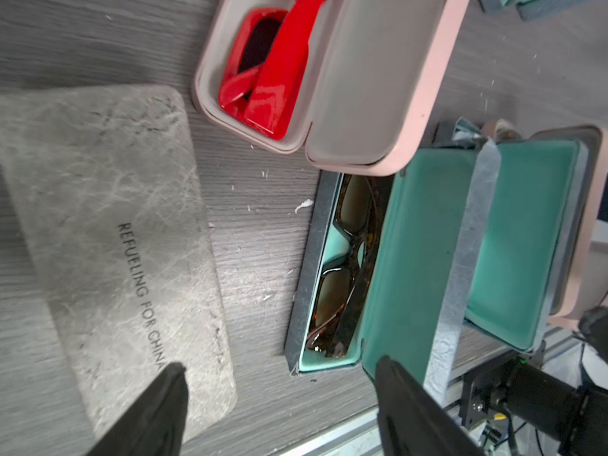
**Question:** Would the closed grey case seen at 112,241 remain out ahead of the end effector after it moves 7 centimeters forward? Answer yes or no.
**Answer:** no

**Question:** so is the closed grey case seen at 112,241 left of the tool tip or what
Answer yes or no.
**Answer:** yes

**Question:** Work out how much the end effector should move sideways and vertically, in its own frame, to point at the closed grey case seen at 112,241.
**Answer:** left by 6.4 centimeters, up by 2.8 centimeters

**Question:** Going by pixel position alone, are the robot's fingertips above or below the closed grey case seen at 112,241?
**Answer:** below

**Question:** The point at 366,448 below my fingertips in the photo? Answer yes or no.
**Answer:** yes

